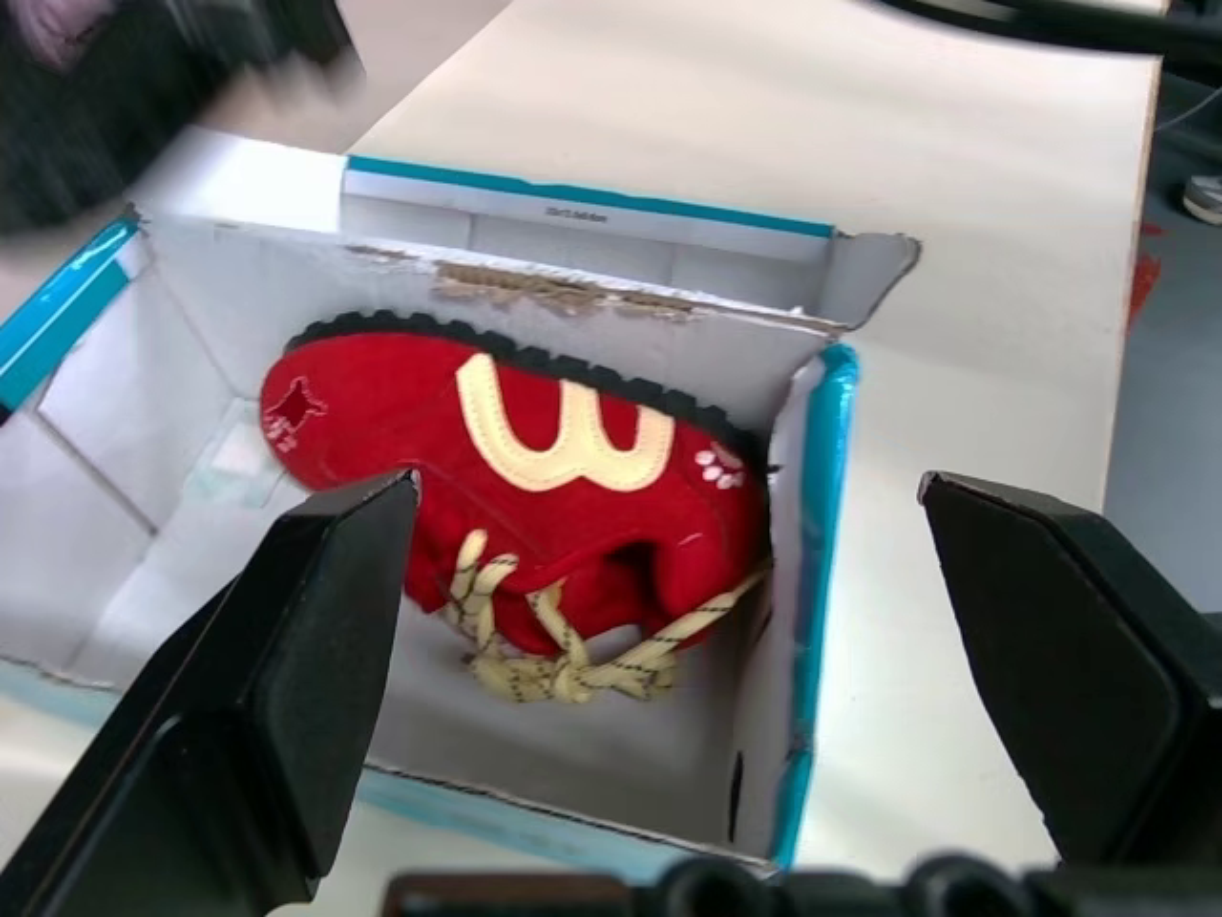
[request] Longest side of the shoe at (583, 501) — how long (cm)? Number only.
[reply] 13.4
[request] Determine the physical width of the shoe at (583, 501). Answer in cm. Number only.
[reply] 7.5
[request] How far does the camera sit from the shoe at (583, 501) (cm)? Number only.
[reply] 18.8
